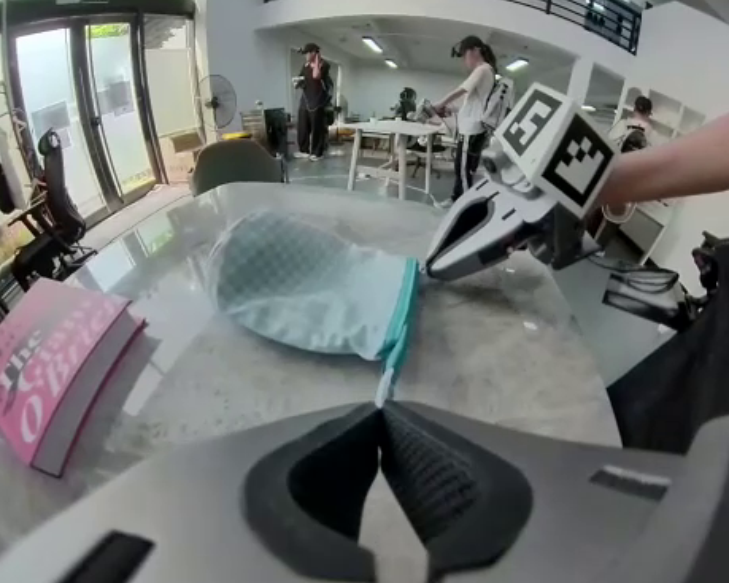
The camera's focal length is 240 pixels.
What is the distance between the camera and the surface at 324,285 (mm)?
Maybe 219 mm.
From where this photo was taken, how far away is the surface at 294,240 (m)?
The surface at 294,240 sits about 0.218 m away.
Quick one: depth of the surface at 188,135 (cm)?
Roughly 245.0 cm from the viewpoint.
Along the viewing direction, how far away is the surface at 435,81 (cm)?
About 398.7 cm.
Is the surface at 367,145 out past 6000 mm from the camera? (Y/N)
N
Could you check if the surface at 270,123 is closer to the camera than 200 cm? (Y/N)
N
